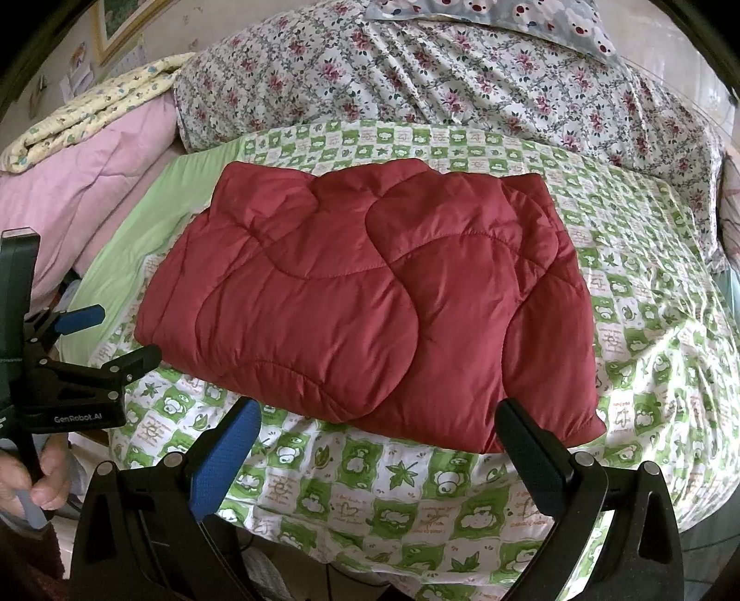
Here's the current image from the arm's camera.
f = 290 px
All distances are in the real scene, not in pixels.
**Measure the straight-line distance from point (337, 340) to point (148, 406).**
24.6 centimetres

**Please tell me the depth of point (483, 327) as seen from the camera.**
17.7 centimetres

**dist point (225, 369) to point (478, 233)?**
24.0 centimetres

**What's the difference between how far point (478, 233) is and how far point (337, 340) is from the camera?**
3.9 centimetres

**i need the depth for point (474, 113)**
46.7 centimetres

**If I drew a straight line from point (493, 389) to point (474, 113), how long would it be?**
58.4 centimetres

